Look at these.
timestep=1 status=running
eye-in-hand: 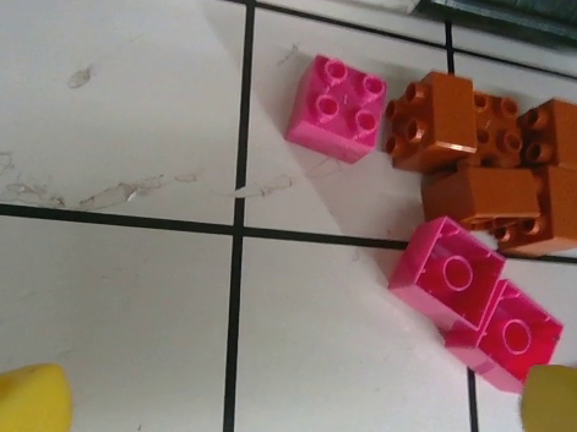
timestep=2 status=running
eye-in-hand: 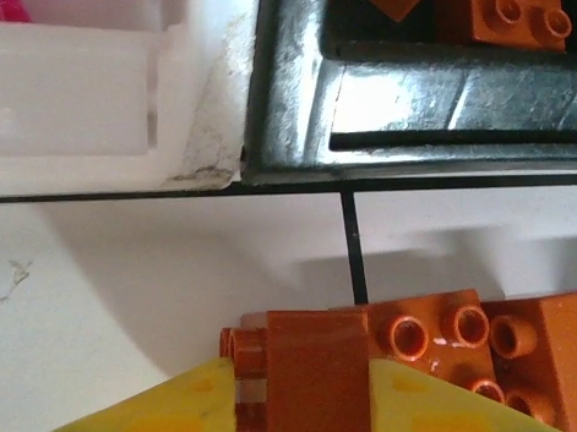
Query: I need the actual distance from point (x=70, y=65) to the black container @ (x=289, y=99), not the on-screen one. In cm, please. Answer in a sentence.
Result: It comes to 3.5 cm.
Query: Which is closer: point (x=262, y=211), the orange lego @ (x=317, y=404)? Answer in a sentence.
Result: The orange lego @ (x=317, y=404) is closest.
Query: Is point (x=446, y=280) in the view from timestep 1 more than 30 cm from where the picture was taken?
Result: no
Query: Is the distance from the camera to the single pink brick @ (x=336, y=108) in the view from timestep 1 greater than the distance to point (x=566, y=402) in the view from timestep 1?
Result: yes
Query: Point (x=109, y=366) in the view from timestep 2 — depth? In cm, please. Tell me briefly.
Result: About 10.5 cm.
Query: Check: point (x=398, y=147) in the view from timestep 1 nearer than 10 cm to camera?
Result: no
